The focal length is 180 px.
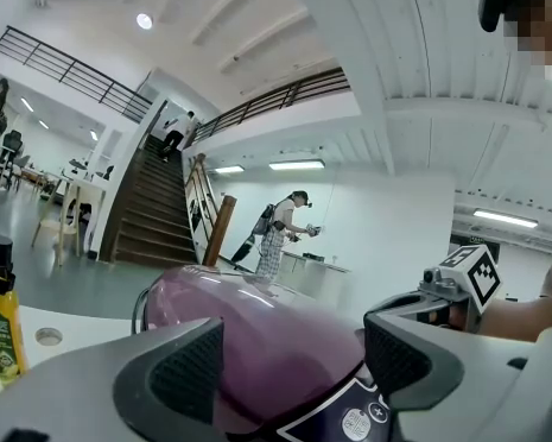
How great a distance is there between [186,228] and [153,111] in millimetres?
1978

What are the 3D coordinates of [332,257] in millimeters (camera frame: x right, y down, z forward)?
(841, 539, 2543)

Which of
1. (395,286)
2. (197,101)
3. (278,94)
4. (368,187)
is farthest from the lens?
(197,101)

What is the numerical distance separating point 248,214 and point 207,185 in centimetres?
123.2

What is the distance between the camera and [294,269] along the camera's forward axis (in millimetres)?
2581

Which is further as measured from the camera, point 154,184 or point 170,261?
point 154,184

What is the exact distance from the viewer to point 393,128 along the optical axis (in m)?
1.863

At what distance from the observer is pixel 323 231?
3.007m

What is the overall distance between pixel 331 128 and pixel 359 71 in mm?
879

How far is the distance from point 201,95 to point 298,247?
250.60 inches

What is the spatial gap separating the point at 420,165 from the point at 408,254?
1.409 m

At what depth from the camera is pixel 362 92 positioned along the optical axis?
136.5 cm

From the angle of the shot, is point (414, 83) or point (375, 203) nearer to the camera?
point (414, 83)

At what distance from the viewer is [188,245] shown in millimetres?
2900

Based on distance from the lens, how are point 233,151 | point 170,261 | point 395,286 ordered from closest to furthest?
1. point 395,286
2. point 170,261
3. point 233,151

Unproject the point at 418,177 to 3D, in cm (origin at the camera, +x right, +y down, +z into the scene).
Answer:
(214.8, -69.5, 222.5)

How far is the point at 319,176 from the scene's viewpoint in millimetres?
3387

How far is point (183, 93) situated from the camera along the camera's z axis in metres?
5.627

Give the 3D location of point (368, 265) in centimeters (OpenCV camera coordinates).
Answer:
(135.0, 65.3, 237.4)

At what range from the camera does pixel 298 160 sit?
295.2 centimetres

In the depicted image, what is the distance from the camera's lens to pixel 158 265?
224.3 cm

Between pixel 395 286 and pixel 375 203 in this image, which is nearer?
pixel 395 286

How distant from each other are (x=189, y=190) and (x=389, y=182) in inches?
164.04
